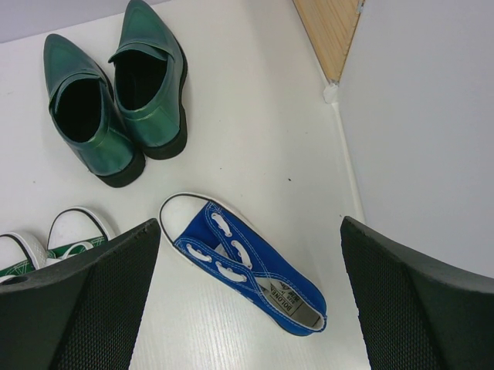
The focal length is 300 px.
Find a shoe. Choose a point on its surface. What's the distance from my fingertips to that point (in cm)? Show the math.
Where the fingertips would meet: at (248, 224), depth ≈ 14.9 cm
Shoe: at (211, 235), depth ≈ 37.9 cm
Forward = object depth − fingertip depth = 37.9 − 14.9 = 23.0 cm
Right of the fingertips ≈ -4.8 cm
Down from the fingertips ≈ 4.3 cm
Straight-line distance = √(forward² + right² + down²) = √(23.0² + (-4.8)² + 4.3²) = 23.9 cm
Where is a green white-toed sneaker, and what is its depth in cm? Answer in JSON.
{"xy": [79, 229], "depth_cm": 39.3}
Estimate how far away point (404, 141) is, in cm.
29.1
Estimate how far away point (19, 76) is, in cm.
53.8
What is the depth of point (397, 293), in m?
0.09
